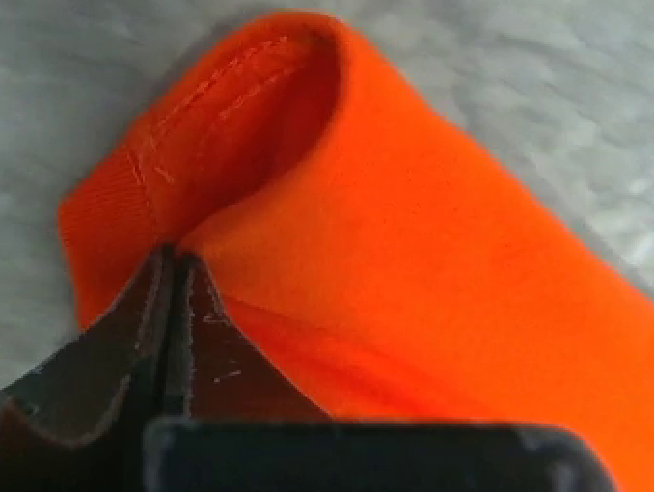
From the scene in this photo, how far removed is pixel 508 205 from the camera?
0.173 metres

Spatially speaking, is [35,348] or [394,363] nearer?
[35,348]

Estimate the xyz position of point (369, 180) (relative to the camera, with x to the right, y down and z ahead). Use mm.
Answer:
(8, -13, 156)

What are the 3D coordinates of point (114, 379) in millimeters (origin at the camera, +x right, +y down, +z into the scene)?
(-24, 15, 85)

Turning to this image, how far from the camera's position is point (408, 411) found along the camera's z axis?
18.1 cm

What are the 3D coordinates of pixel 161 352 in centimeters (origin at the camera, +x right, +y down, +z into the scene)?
(-2.1, 1.3, 9.5)

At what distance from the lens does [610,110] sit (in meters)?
0.182

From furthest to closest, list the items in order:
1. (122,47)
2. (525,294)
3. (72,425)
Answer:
(525,294)
(122,47)
(72,425)

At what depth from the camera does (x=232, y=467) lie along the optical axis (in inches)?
1.29

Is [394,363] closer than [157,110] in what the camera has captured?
No

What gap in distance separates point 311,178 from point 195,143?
25mm

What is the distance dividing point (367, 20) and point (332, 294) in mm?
57

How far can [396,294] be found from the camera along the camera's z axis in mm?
169

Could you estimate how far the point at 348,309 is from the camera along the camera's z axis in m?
0.166

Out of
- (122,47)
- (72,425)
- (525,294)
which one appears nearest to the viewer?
(72,425)

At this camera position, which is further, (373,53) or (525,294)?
(525,294)

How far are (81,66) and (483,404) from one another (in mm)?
122

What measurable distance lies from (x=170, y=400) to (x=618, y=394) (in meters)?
0.154

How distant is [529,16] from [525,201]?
41mm

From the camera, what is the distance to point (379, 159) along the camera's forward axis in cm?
15.5

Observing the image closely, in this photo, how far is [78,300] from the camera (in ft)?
0.481

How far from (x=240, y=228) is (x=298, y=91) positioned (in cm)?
2.9

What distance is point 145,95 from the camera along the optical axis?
5.43 inches
